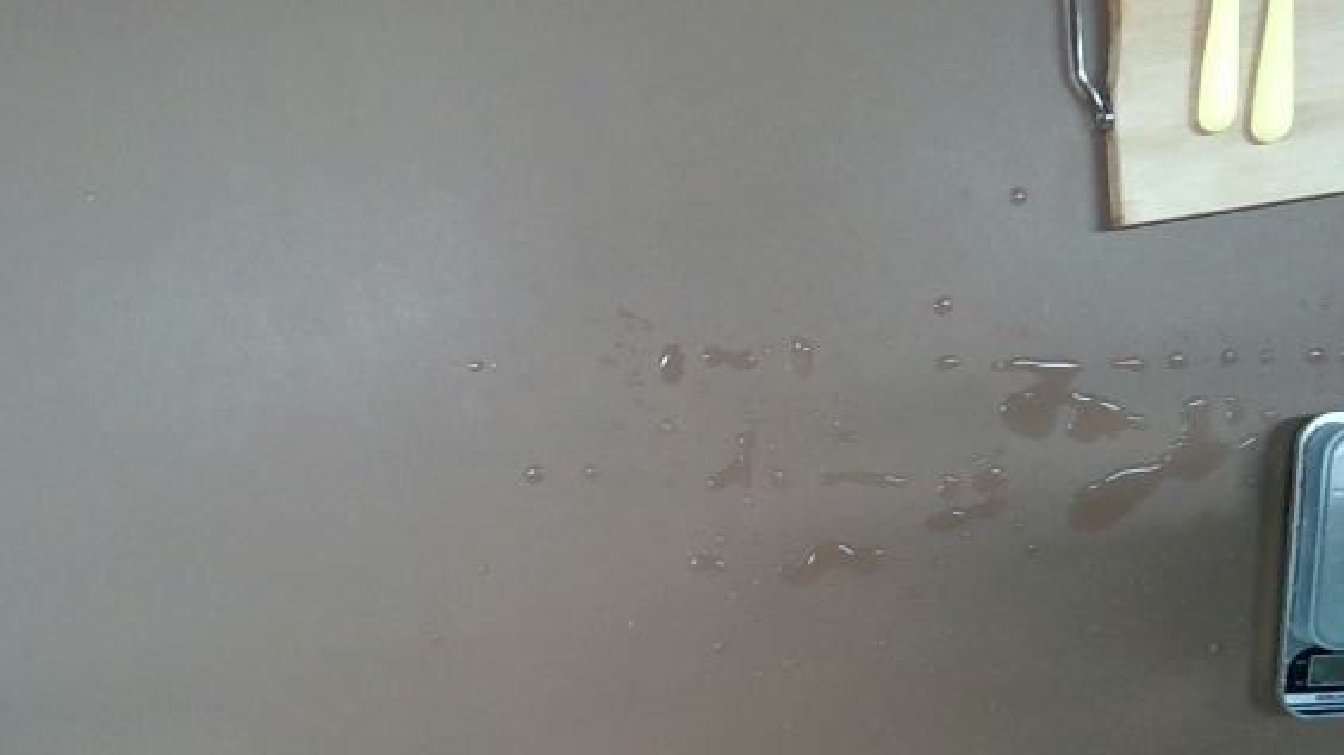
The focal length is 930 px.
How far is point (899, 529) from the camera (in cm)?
61.1
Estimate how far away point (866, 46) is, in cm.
55.2
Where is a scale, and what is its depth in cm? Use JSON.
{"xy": [1328, 589], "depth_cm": 57.3}
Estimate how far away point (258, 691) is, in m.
0.645
